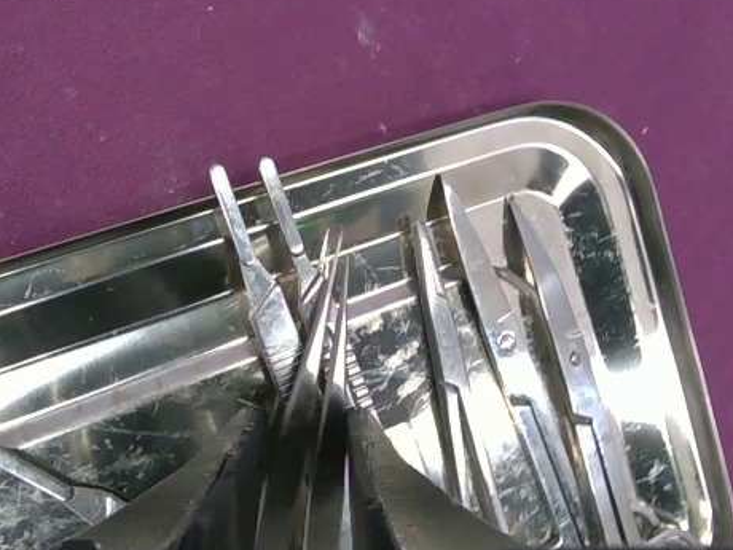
### Which of point column 180, row 45 or point column 641, row 410 is the shorter distance from the camera?
Point column 180, row 45

### Which one is more in the foreground, point column 373, row 499 or point column 658, row 236?
Point column 373, row 499

### Estimate how far from the lens point column 596, row 356 is. (Unit: m)
0.18 metres

